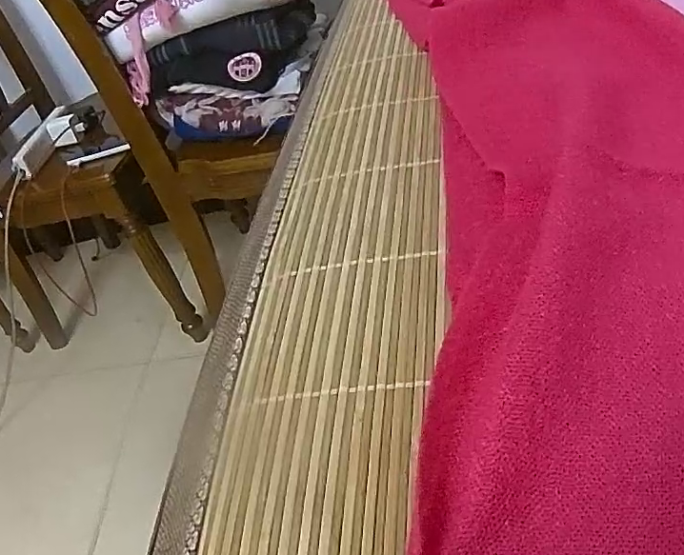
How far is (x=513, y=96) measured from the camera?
0.990 feet

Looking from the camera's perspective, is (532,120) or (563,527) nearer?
(563,527)

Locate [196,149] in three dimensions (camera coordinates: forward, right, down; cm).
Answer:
(112.9, -23.5, -21.0)

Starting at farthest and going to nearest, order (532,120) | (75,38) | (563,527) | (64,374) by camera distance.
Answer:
(64,374), (75,38), (532,120), (563,527)

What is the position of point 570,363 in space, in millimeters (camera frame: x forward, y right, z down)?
(192, 64, 23)

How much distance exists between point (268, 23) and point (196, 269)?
0.481m

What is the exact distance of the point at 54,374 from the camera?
5.069 feet

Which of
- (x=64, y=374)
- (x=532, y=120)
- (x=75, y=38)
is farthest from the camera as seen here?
(x=64, y=374)

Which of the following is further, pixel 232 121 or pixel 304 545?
pixel 232 121

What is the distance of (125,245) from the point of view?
1.835 m

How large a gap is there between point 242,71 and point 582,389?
37.20 inches

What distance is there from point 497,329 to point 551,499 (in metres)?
0.058

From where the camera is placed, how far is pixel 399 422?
7.85 inches

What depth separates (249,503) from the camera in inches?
7.67

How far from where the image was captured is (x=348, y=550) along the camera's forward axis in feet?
0.571

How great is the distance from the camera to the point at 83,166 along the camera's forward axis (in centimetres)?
124.9

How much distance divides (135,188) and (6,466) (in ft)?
2.188

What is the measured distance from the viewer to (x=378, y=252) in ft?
0.841

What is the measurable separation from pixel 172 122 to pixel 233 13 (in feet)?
0.684

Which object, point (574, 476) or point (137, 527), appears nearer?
point (574, 476)

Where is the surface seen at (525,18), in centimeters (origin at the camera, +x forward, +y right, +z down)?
(35.9, 9.4, -14.3)

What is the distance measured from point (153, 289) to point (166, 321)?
131 mm

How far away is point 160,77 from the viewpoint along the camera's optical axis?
1039 mm
